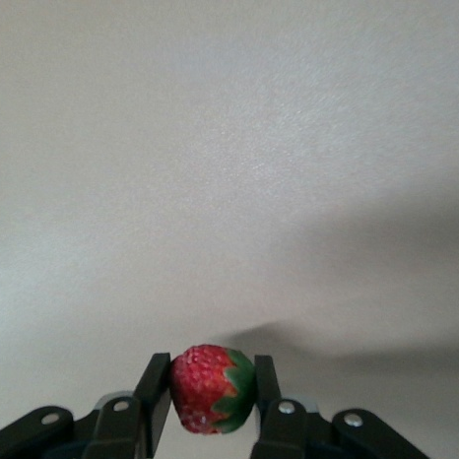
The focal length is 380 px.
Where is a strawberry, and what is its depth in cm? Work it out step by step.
Location: (212, 378)
Edges: (212, 345), (212, 432)
Span in the image = 432 - 345 = 87 px
Actual span ≈ 3.0 cm
Depth = focal length · actual span / span in the image = 380 · 3.0 / 87 = 13.1 cm
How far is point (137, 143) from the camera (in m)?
0.187
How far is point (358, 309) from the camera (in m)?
0.159
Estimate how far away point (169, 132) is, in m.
0.180
